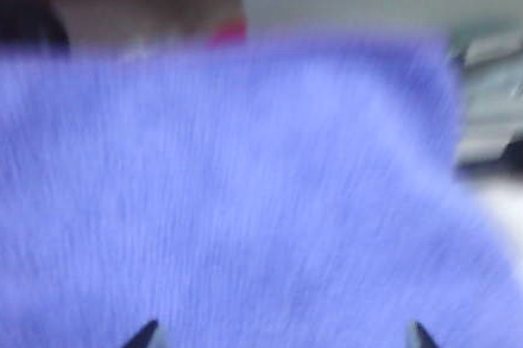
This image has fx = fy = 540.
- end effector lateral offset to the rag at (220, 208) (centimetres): left: 1.9
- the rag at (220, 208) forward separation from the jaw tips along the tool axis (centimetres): 3.8
